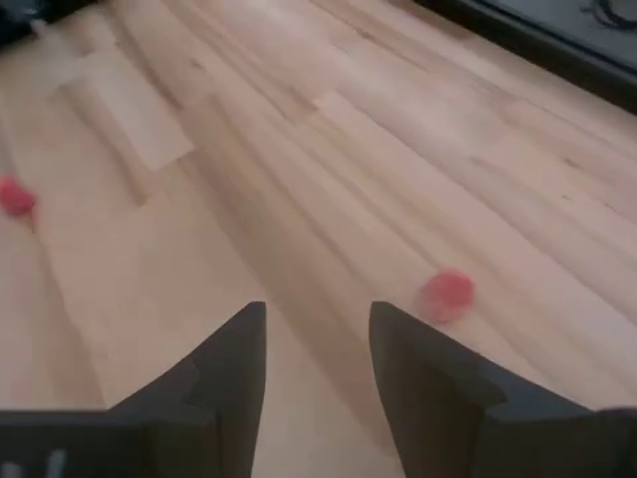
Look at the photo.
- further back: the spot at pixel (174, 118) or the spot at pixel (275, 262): The spot at pixel (174, 118)
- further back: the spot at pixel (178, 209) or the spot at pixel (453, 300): The spot at pixel (178, 209)
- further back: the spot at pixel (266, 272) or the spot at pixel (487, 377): The spot at pixel (266, 272)
